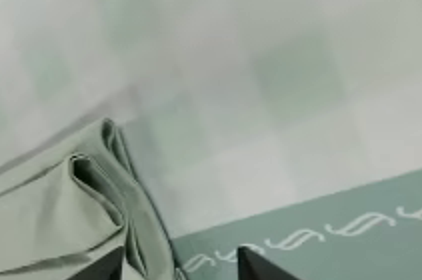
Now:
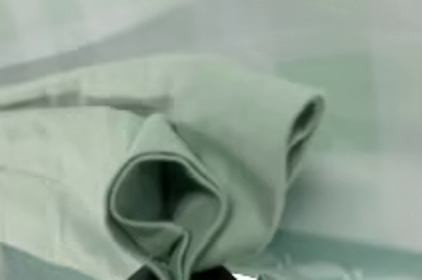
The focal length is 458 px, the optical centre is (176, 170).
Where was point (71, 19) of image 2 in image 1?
out of view
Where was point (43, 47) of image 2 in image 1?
out of view
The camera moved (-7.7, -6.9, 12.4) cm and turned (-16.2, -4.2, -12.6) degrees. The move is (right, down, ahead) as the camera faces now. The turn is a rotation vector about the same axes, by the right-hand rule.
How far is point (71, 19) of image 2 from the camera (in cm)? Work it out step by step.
Same point in image 1: out of view, so can't triangulate
Estimated depth ≈ 27.4 cm
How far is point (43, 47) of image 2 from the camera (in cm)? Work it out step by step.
Same point in image 1: out of view, so can't triangulate
Estimated depth ≈ 30.4 cm
